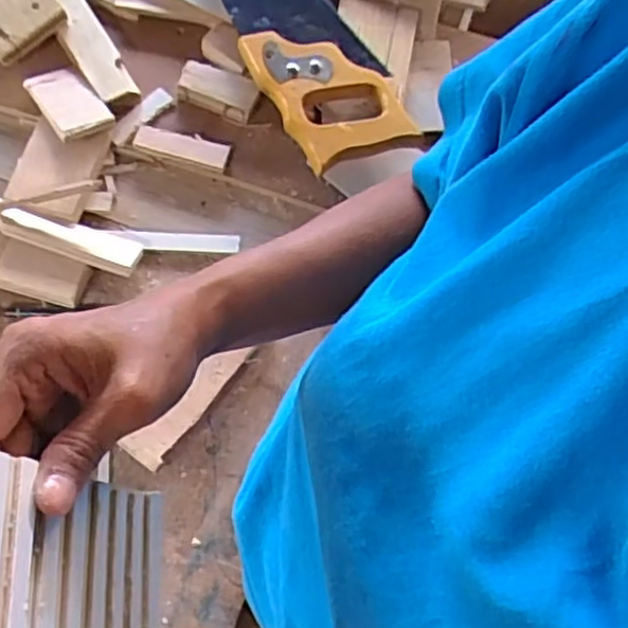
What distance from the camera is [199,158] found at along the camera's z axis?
23.71 inches

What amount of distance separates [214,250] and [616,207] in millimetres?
396

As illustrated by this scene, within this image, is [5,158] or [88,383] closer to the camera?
[88,383]

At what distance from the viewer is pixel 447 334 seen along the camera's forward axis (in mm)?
272

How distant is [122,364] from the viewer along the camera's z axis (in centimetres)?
25.2

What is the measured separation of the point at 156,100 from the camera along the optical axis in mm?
625

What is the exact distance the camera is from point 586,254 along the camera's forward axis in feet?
0.770

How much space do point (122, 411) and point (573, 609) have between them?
160 mm

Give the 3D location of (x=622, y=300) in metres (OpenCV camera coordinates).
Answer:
(0.089, -0.003, 0.219)

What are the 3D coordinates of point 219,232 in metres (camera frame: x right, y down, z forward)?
(-0.083, -0.066, 0.590)

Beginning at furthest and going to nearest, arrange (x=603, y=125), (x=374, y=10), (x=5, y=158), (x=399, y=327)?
(x=374, y=10), (x=5, y=158), (x=399, y=327), (x=603, y=125)

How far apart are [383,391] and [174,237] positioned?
0.338m

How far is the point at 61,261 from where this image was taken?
541 mm

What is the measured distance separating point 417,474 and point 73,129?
17.16 inches

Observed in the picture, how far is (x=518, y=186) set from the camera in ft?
0.901

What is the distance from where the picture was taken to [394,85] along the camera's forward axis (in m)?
0.631

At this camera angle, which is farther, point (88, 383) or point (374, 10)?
point (374, 10)

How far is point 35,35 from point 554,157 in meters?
0.516

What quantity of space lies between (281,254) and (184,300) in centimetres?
6.6

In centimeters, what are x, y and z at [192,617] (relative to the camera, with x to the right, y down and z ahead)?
(-8.9, 21.9, 47.9)

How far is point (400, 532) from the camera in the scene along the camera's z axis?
27.6 cm

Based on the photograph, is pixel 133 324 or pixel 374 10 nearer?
pixel 133 324

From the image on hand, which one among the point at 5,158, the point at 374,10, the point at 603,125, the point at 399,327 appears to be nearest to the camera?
the point at 603,125
